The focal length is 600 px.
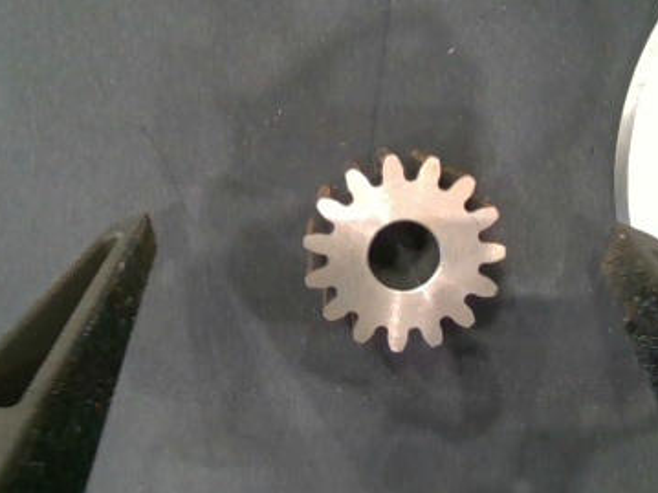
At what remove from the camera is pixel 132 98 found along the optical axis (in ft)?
0.464

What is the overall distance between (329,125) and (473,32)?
0.040m

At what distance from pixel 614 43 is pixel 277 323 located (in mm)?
105

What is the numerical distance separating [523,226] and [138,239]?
91 millimetres

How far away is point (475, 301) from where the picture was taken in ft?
0.498

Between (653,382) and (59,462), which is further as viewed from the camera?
(653,382)

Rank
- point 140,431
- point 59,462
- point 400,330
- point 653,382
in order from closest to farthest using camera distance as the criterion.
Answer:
point 59,462, point 653,382, point 400,330, point 140,431

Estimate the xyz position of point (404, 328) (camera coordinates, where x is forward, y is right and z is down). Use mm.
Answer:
(134, 17, 19)

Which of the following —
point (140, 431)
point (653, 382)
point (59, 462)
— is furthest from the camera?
point (140, 431)

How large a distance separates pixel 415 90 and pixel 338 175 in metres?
0.027

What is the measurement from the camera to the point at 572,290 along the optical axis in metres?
0.151

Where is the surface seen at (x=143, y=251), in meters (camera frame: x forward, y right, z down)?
(0.119, -0.037, 0.001)

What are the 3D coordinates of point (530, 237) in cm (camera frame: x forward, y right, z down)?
(14.8, 5.0, -0.2)

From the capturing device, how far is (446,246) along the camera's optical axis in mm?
129

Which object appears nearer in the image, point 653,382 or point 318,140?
point 653,382

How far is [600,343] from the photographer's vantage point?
0.154 metres

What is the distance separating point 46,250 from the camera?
0.492 feet

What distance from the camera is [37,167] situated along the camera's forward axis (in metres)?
0.145

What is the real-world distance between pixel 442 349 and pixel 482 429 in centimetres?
2.6

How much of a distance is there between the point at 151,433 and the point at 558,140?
0.426ft

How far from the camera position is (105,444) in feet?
0.531

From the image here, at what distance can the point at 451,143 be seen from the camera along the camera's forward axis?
143mm

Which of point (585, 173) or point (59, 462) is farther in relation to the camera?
point (585, 173)
